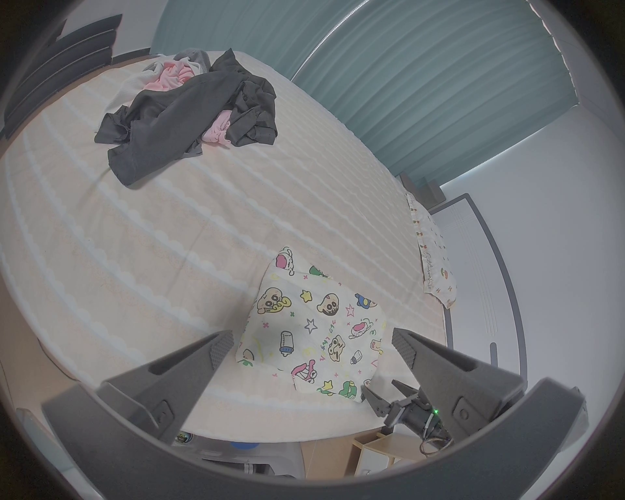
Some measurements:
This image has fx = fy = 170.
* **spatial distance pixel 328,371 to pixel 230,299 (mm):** 205
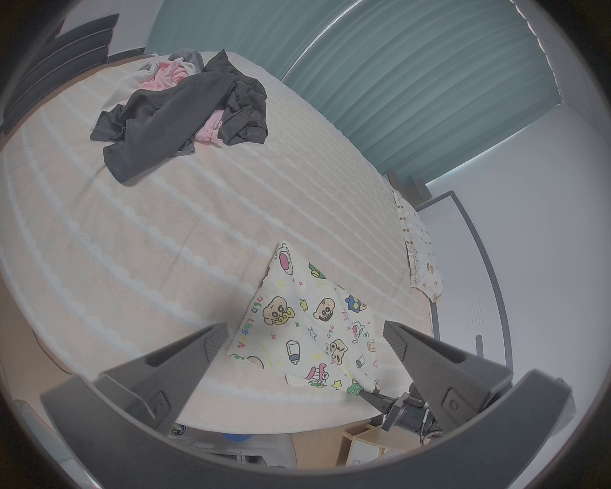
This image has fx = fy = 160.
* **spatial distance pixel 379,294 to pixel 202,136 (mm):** 655
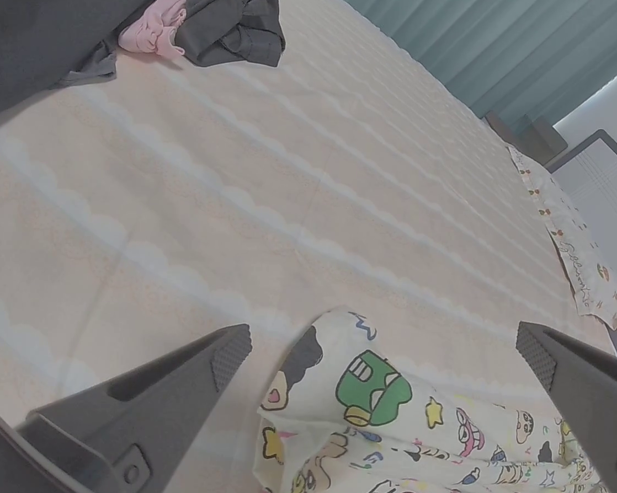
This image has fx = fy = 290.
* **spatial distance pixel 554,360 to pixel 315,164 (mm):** 265
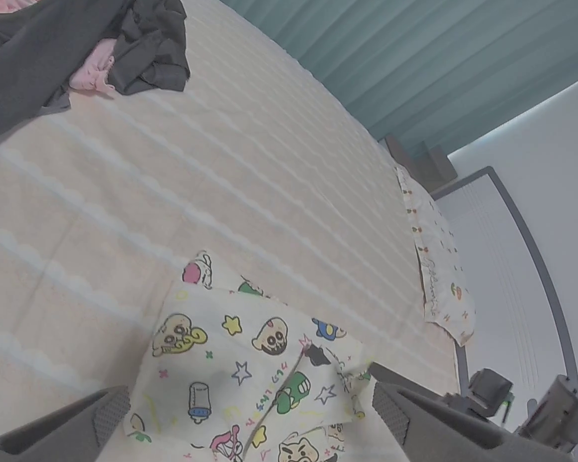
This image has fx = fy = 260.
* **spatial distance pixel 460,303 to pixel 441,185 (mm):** 938
